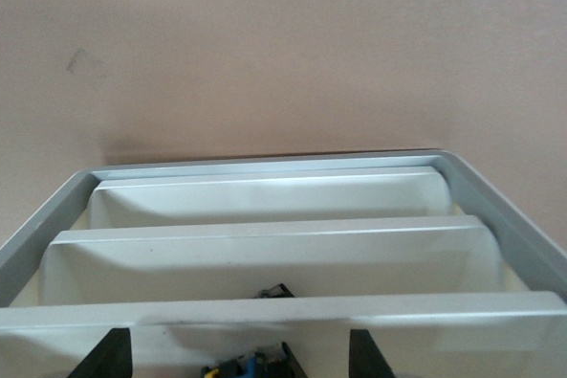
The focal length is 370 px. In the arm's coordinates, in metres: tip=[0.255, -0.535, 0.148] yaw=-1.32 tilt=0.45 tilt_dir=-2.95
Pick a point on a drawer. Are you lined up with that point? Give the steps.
Drawer: pixel (272, 312)
Spot straight below the gripper: (240, 348)
Error right in the picture ≈ 0.015 m
Error up in the picture ≈ 0.021 m
Picture right, in the arm's axes = (cos(yaw), sin(yaw)) = (cos(-1.32), sin(-1.32)) = (0.248, -0.969)
Picture up, in the arm's axes = (-sin(yaw), cos(yaw)) = (0.969, 0.248)
Move = error right × picture right + error up × picture up = 0.015 × (0.248, -0.969) + 0.021 × (0.969, 0.248) = (0.024, -0.009) m
New position = tip + move = (0.255, -0.535) + (0.024, -0.009) = (0.279, -0.544) m
Distance to move = √(0.024² + (-0.009)²) = 0.026 m
Lined up (within 0.02 m)? 0.026 ≥ 0.02, so no
